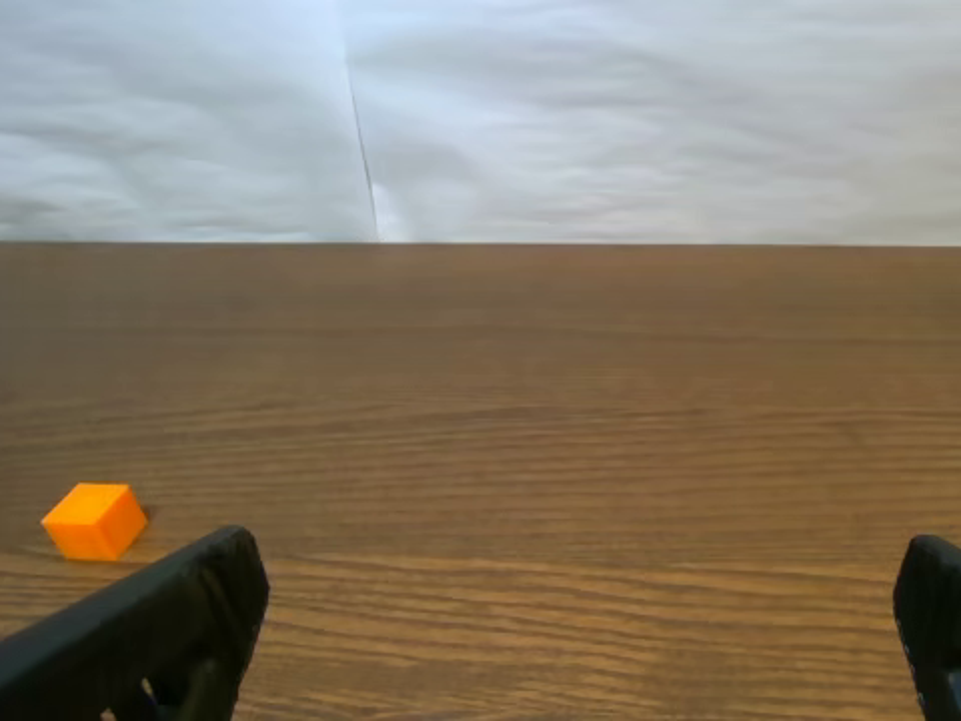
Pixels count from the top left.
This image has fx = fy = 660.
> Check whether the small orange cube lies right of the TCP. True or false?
False.
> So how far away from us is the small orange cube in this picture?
The estimated depth of the small orange cube from the camera is 30.6 cm.
